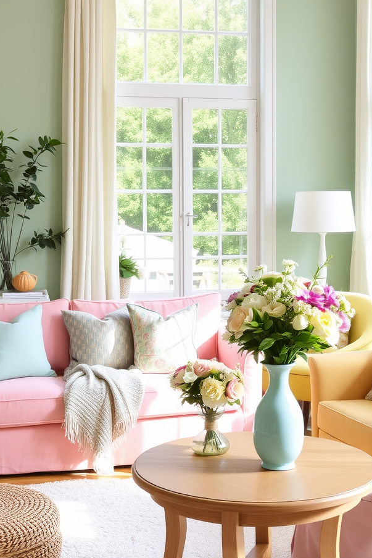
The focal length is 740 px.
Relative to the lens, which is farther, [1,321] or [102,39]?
[102,39]

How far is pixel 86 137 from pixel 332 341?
11.3ft

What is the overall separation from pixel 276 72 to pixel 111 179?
154 cm

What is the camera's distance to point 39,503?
9.46 ft

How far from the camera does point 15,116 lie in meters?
5.44

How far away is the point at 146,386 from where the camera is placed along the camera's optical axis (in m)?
4.09

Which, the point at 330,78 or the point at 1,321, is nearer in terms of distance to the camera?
the point at 1,321

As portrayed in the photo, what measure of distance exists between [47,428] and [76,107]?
250cm

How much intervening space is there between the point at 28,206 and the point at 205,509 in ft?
11.4

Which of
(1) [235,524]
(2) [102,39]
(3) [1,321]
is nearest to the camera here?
(1) [235,524]

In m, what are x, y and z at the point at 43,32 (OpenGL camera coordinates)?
(-1.05, 1.81, -5.43)

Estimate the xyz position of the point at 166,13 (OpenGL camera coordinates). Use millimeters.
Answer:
(-153, 2063, -5712)

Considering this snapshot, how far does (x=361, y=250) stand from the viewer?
18.1 ft

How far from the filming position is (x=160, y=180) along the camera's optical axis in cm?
577

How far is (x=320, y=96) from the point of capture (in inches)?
227

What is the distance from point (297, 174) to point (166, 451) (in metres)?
3.53

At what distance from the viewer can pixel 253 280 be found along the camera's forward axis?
2.51 m

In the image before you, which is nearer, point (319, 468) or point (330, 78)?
point (319, 468)

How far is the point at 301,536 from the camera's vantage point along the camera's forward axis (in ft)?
9.26

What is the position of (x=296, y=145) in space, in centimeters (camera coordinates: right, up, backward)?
(87, 105, -577)

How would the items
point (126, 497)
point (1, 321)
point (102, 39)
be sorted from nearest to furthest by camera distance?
point (126, 497), point (1, 321), point (102, 39)

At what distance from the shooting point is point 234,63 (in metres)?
5.82

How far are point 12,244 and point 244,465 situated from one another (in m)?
3.37
